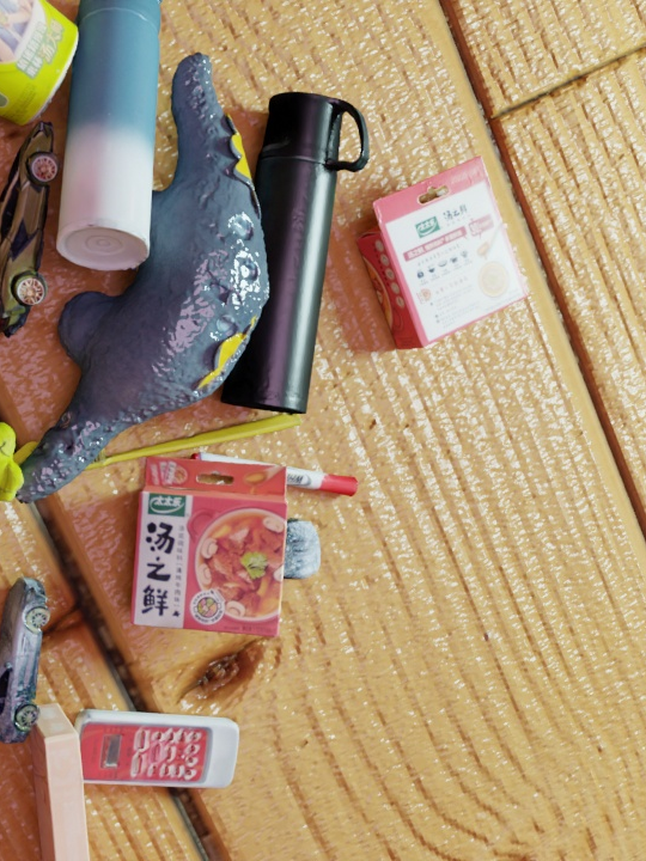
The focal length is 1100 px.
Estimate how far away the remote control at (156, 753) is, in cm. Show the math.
Edge pixels: (80, 744), (237, 753)
Physical span across the line of sight ≈ 12.4 cm
Apparent span = sqrt((237 - 80)^2 + (753 - 744)^2) = 157 px
Distance from the camera = focal length * physical span / apparent span = 1100 * 12.4 / 157 = 86.9 cm
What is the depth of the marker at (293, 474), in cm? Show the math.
Edge pixels: (193, 456), (358, 483)
Physical span across the line of sight ≈ 13.6 cm
Apparent span = sqrt((358 - 193)^2 + (483 - 456)^2) = 167 px
Distance from the camera = focal length * physical span / apparent span = 1100 * 13.6 / 167 = 89.6 cm
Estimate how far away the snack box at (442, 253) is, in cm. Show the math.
Edge pixels: (413, 184), (466, 325)
Physical span across the line of sight ≈ 12.6 cm
Apparent span = sqrt((466 - 413)^2 + (325 - 184)^2) = 151 px
Distance from the camera = focal length * physical span / apparent span = 1100 * 12.6 / 151 = 91.8 cm
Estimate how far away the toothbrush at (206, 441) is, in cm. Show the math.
Edge pixels: (88, 468), (301, 416)
Physical span across the line of sight ≈ 17.2 cm
Apparent span = sqrt((301 - 88)^2 + (468 - 416)^2) = 219 px
Distance from the camera = focal length * physical span / apparent span = 1100 * 17.2 / 219 = 86.4 cm
